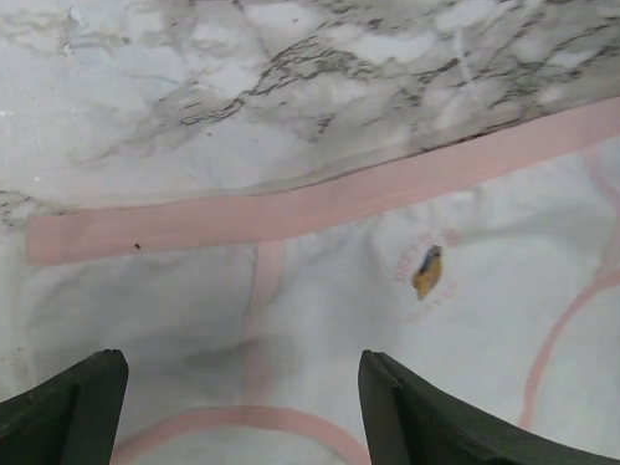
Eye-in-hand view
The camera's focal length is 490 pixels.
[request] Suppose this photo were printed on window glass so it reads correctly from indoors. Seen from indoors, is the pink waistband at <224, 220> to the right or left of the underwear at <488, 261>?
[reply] Left.
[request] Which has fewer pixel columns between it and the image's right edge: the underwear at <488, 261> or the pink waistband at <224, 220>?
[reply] The underwear.
